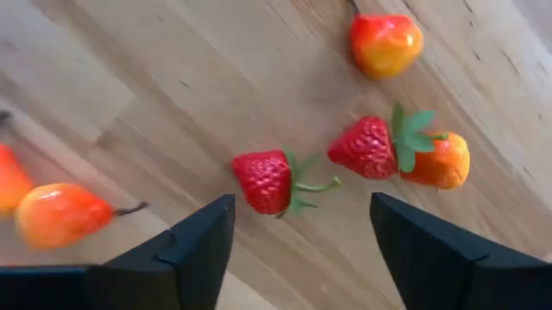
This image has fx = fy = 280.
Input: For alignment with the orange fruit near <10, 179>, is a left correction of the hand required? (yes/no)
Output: yes
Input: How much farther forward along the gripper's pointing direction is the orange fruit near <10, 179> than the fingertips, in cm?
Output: 1.7 cm
